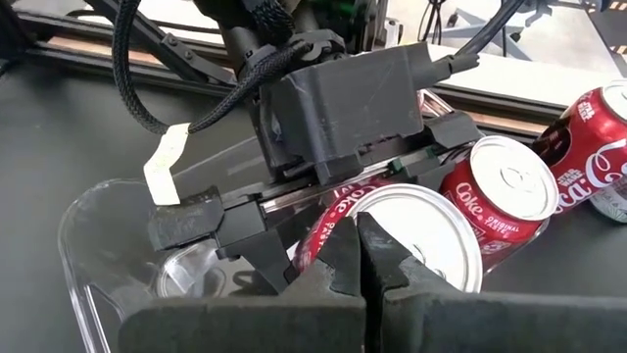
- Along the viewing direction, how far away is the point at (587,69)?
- Roughly 0.373 m.
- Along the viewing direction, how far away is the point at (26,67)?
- Roughly 0.339 m.
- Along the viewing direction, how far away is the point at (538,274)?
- Roughly 0.257 m.
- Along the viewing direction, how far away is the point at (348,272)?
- Roughly 0.068 m.
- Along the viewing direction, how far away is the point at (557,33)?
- Roughly 0.406 m.
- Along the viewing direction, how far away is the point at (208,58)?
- Roughly 0.339 m.
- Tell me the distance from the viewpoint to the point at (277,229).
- Depth: 0.146 m.
